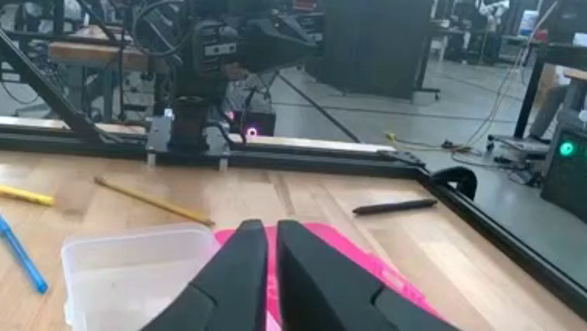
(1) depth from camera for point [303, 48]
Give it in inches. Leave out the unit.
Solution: 21.9
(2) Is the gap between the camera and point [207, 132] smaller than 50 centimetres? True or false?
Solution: false
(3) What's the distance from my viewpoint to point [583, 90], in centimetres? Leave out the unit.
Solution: 394.1
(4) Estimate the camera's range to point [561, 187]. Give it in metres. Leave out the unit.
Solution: 3.697
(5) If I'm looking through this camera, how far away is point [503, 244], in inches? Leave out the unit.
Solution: 24.6
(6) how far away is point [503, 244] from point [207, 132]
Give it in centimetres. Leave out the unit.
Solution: 43.0
